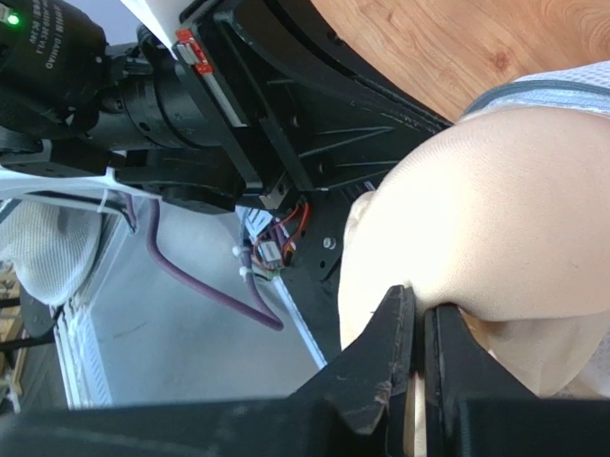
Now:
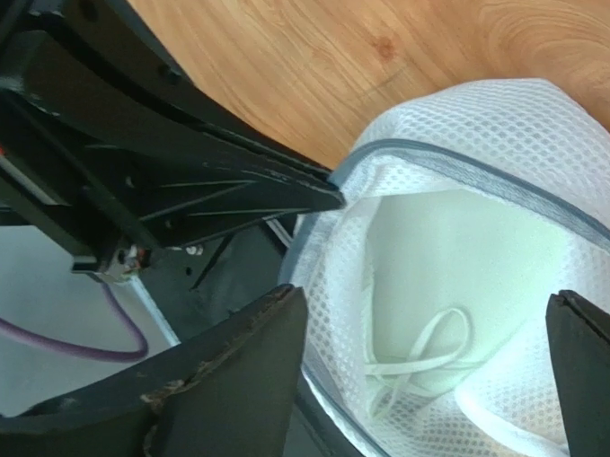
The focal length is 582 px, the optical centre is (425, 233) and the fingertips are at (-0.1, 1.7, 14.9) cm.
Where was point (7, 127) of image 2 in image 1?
[219, 53]
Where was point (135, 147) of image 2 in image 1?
[303, 81]
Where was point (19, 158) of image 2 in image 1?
[222, 76]
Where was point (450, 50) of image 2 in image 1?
[556, 55]
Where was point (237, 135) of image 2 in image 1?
[380, 86]
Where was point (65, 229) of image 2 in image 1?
[245, 153]
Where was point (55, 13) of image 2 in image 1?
out of view
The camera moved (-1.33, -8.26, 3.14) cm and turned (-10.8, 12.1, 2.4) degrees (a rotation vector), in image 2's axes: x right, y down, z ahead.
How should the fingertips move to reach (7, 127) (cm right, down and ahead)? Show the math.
Same point in image 1: (219, 53)
Lens distortion: small
With the camera's turn undone = (219, 53) rotated by (10.8, -12.1, -2.4) degrees = (29, -92)
Shift in y = -92 − 127 = -219 px
Pixels from centre = -92 − 233 = -325 px
Depth = (focal length × move down − pixels from centre × move ahead) ÷ shift = (582 × (-8.26) − (-325) × 3.14) ÷ (-219) = (-4807.32 − (-1020.5)) ÷ (-219) = -3786.82 ÷ (-219) = 17.3 cm
Right of the camera ≈ -12.6 cm
Down from the camera ≈ -3.2 cm
Offset = (right, down, depth) − fingertips = (-12.6, -3.2, 17.3) − (-0.1, 1.7, 14.9) = (-12.5, -4.9, 2.4) cm
Between the fingers? no
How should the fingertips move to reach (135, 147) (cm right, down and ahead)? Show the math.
Same point in image 1: (303, 81)
Lens distortion: small
With the camera's turn undone = (303, 81) rotated by (10.8, -12.1, -2.4) degrees = (141, -52)
Shift in y = -52 − 147 = -199 px
Pixels from centre = -52 − 233 = -285 px
Depth = (focal length × move down − pixels from centre × move ahead) ÷ shift = (582 × (-8.26) − (-285) × 3.14) ÷ (-199) = (-4807.32 − (-894.9)) ÷ (-199) = -3912.42 ÷ (-199) = 19.7 cm
Right of the camera = (x − centre x) × depth ÷ focal length = (135 − 425) × 19.7 ÷ 582 = -9.8 cm
Down from the camera = (y − centre y) × depth ÷ focal length = (147 − 233) × 19.7 ÷ 582 = -2.9 cm
Offset = (right, down, depth) − fingertips = (-9.8, -2.9, 19.7) − (-0.1, 1.7, 14.9) = (-9.7, -4.6, 4.8) cm
Between the fingers? no
